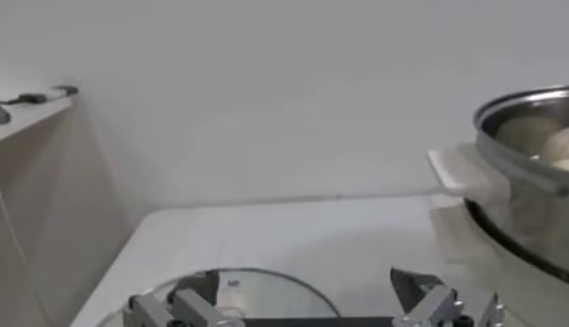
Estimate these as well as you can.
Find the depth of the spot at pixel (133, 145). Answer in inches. 28 in.
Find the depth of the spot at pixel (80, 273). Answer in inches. 32 in.
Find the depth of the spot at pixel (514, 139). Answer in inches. 17 in.
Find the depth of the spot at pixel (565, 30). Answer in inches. 25 in.
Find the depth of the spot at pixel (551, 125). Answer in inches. 17 in.
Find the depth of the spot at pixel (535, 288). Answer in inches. 12 in.
